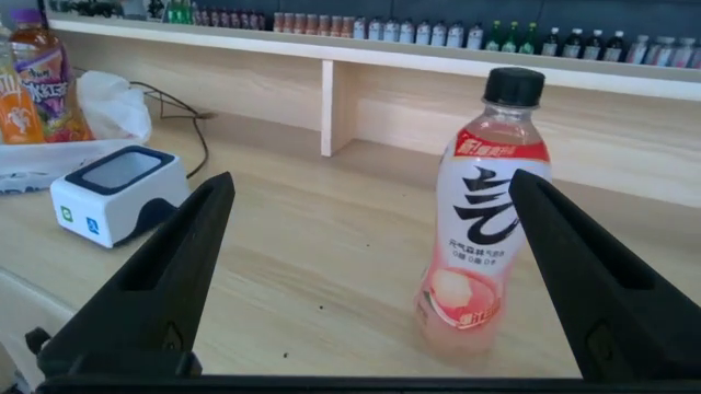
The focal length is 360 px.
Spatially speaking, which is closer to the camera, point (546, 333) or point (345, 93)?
point (546, 333)

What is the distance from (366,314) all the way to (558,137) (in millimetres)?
404

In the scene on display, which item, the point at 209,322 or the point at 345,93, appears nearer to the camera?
the point at 209,322

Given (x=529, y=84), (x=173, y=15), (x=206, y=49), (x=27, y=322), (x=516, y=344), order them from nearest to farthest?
1. (x=529, y=84)
2. (x=516, y=344)
3. (x=27, y=322)
4. (x=206, y=49)
5. (x=173, y=15)

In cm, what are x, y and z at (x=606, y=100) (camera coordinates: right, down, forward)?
(34.2, -12.7, 47.4)

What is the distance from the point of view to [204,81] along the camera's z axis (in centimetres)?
80.1

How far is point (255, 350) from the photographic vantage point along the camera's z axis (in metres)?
0.281

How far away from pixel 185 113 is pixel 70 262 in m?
0.505

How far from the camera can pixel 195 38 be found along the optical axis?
62.6 cm

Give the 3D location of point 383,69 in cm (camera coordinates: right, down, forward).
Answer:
(5.8, -20.8, 59.2)

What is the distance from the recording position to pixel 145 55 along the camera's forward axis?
849mm

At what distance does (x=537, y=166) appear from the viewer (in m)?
0.190

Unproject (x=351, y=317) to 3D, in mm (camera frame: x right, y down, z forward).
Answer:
(2, 106, 311)

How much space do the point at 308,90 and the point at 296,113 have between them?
0.061 meters

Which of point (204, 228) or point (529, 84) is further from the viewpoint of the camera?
point (529, 84)

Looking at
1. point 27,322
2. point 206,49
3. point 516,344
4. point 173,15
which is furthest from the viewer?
point 173,15

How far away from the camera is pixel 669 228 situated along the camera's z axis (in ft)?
1.456

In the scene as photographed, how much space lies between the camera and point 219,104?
2.662 feet

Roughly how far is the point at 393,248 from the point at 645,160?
38.4cm

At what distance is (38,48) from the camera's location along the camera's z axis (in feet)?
1.545

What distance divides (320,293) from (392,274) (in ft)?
0.250

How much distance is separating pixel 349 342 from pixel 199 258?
8.94 inches

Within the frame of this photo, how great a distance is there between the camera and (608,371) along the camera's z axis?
0.075 metres
